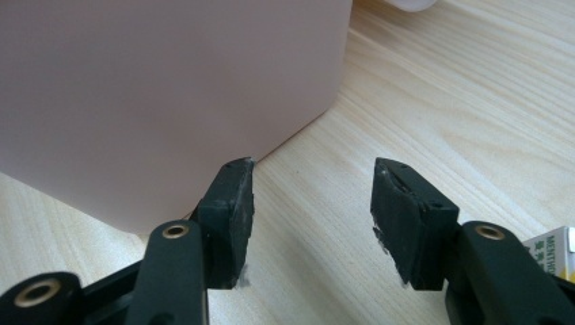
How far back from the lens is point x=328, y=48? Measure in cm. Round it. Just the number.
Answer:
14
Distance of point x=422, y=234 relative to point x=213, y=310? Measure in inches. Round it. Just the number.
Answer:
4
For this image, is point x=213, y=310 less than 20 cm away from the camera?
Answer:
yes
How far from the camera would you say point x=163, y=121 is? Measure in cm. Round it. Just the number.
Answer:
10
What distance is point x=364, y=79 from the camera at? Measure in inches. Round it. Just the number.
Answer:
8
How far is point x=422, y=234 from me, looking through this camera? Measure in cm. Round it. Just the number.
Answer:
7
